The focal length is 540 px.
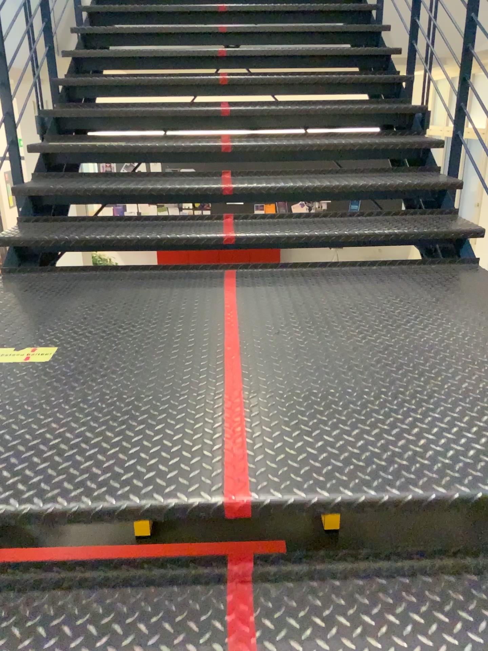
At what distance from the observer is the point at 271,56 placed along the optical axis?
12.0 feet

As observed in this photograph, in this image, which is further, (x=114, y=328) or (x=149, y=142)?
(x=149, y=142)

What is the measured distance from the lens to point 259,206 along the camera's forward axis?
269 cm

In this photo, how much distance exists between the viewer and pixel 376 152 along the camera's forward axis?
2.94m

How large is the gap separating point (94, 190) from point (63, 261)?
0.47m

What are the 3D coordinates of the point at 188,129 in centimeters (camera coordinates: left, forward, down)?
(32, 313, -109)

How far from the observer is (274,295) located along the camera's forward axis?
207 centimetres

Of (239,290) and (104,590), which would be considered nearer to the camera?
(104,590)

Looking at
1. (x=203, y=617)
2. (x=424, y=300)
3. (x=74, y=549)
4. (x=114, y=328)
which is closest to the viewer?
(x=203, y=617)

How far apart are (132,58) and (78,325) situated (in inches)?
98.8

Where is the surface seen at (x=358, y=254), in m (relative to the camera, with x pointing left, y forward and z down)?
(-0.53, 2.46, -0.29)

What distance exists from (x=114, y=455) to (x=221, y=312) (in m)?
0.86

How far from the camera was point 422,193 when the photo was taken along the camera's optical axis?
9.22 ft

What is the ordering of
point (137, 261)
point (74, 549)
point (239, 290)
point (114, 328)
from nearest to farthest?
point (74, 549)
point (114, 328)
point (239, 290)
point (137, 261)

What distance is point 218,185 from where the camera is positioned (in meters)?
2.81

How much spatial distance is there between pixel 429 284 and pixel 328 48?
91.6 inches

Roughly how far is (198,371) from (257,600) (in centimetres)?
63

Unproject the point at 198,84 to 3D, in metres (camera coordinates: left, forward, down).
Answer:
(0.28, 3.45, -1.49)

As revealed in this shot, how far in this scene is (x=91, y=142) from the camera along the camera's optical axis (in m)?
2.86

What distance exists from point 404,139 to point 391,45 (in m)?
1.04

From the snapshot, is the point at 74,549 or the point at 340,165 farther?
the point at 340,165

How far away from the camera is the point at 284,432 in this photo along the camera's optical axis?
1192mm

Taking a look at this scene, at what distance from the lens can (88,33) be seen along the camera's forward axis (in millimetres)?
3656
